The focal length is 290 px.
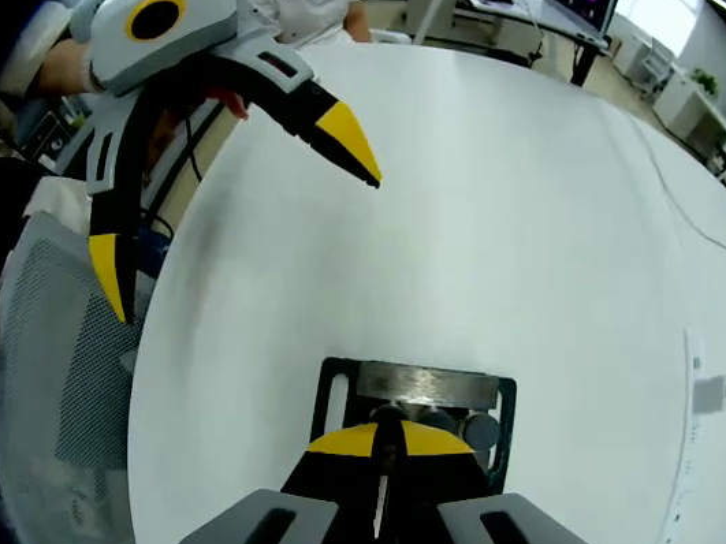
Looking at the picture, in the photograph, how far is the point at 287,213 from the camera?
0.247m

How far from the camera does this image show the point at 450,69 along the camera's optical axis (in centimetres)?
34.6

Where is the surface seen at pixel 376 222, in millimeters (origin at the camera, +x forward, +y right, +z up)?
(237, 11, 41)

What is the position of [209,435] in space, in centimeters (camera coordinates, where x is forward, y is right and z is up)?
(17.4, -12.0, -12.2)

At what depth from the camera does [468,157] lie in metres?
0.263

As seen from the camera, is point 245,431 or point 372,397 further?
point 245,431

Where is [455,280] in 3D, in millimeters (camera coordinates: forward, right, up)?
(212, 70, -6)

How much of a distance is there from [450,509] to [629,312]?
0.896ft

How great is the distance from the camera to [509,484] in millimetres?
147

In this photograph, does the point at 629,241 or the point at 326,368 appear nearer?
the point at 326,368

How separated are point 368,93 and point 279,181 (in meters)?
0.171

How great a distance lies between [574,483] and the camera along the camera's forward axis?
0.136 metres

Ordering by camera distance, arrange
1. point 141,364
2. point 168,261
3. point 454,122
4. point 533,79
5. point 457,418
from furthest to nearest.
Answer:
point 533,79
point 454,122
point 168,261
point 141,364
point 457,418

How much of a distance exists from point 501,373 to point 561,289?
9.3 centimetres

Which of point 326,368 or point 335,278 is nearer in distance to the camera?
point 326,368

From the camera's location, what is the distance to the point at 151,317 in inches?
8.54

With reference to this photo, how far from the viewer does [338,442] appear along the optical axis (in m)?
0.085

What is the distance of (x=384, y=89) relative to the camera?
0.322 metres

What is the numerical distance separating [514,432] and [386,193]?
22.0cm

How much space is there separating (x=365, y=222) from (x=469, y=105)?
0.221 m

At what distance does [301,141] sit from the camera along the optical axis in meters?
0.286

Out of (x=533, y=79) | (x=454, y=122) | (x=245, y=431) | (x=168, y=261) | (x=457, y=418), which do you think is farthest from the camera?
(x=533, y=79)

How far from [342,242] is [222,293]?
10.9cm
